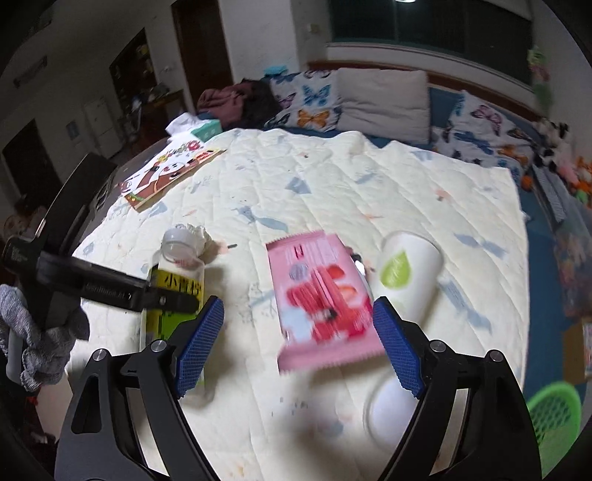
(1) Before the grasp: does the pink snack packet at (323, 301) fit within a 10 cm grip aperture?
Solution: Yes
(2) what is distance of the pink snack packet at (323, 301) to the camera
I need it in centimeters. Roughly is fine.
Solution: Depth: 16 cm.
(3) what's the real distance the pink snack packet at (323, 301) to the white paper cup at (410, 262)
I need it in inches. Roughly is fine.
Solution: About 3 in, straight-line.
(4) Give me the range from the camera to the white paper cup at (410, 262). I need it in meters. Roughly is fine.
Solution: Around 0.16 m.
